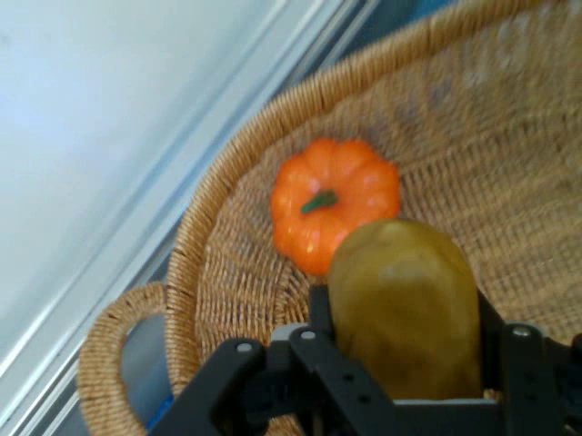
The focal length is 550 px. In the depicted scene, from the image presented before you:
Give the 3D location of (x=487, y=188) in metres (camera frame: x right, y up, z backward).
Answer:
(0.121, 0.018, -0.340)

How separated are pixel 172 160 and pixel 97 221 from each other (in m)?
0.08

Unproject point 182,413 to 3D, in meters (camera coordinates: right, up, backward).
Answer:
(-0.021, -0.038, -0.108)

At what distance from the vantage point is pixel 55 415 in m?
0.43

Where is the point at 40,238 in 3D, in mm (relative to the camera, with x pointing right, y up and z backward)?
(-201, -17, -445)

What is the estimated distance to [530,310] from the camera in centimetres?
31.4

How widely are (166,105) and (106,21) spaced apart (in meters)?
0.08

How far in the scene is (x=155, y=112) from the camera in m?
0.46

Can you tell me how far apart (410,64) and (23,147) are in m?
0.29

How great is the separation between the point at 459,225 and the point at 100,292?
0.28 meters

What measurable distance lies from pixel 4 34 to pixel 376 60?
0.26 m

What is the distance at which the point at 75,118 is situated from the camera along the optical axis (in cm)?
43.6

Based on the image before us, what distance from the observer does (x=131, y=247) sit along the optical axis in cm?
44.0

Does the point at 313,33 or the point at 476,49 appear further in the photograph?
the point at 313,33

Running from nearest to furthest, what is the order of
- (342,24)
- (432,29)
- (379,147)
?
(432,29)
(379,147)
(342,24)

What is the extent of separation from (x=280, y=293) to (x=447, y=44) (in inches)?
7.25

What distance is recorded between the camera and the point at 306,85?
31.7 centimetres

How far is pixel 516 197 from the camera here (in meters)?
0.33

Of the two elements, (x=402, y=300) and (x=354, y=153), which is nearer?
(x=402, y=300)

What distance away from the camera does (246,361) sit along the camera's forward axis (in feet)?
0.41

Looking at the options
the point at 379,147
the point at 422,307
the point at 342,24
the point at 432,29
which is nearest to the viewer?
the point at 422,307

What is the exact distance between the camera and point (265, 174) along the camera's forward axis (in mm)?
346

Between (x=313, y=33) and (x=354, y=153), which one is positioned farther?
(x=313, y=33)
